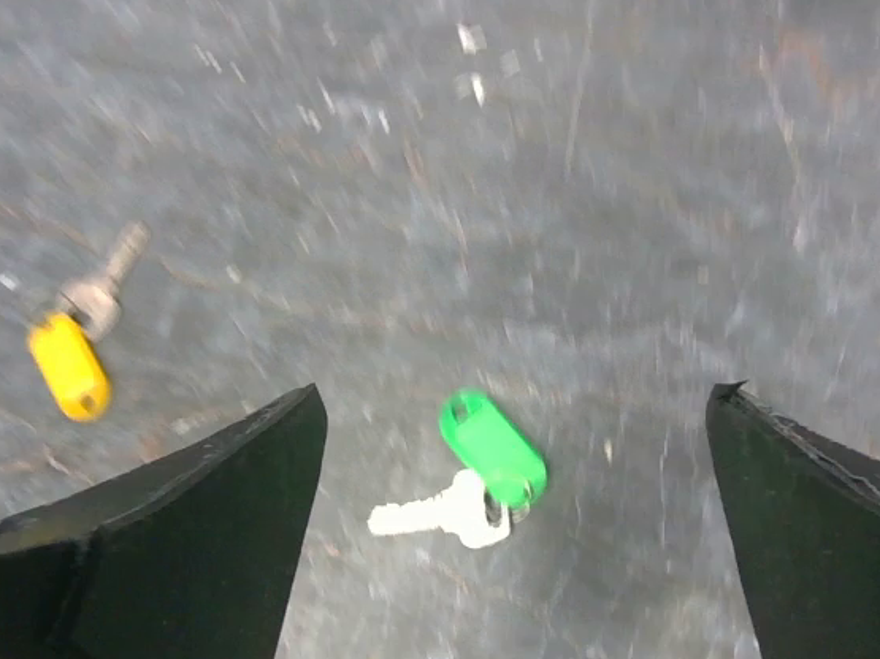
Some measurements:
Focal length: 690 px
Is the green key at column 481, row 433 narrower than a width of 10 millimeters?
=> no
The green key at column 481, row 433 is the target. Which way does the yellow key at column 61, row 346 have to move in the image to reach it, right or left?
=> right
From this view, does the yellow key at column 61, row 346 appear wider than 50 millimeters?
=> no
